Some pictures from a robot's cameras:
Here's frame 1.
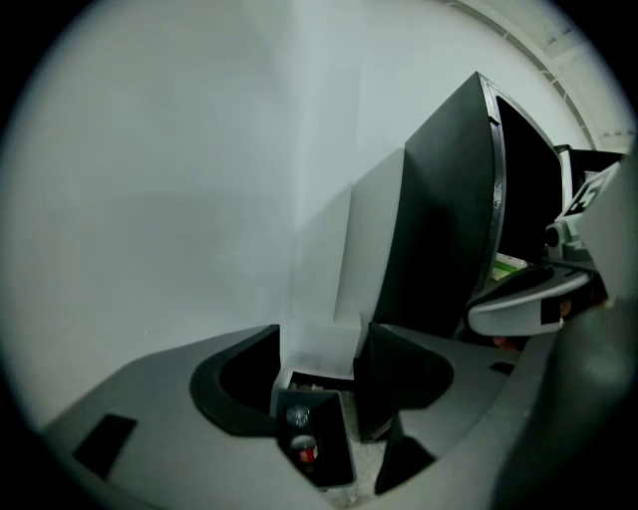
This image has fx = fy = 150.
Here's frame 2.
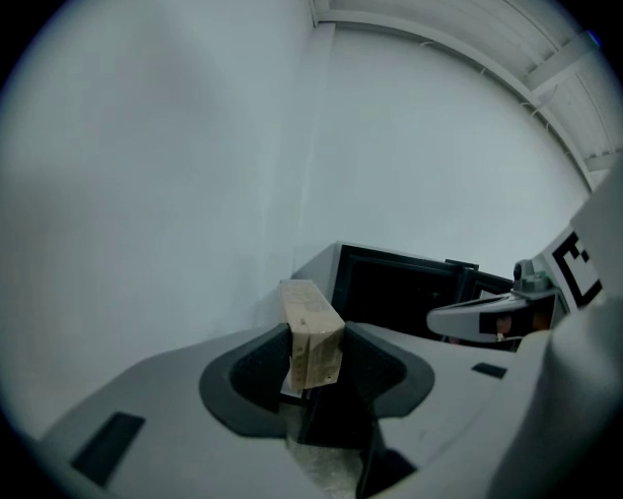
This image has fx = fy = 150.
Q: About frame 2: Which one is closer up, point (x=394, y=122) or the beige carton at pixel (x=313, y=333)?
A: beige carton at pixel (x=313, y=333)
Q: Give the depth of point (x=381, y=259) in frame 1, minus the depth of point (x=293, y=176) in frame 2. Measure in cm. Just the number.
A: -12.1
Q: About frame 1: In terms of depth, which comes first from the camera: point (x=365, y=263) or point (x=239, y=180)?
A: point (x=239, y=180)
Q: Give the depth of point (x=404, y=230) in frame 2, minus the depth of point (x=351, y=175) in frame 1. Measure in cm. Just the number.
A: 24.9
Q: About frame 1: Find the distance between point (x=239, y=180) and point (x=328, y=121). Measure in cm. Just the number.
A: 38.3
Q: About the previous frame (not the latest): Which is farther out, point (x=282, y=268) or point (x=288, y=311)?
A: point (x=288, y=311)
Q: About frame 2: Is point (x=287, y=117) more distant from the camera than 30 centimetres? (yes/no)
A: Yes.
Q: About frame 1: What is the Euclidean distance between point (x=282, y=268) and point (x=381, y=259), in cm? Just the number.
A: 34.6
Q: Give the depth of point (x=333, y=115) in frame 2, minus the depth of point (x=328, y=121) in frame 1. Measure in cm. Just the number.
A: 26.4
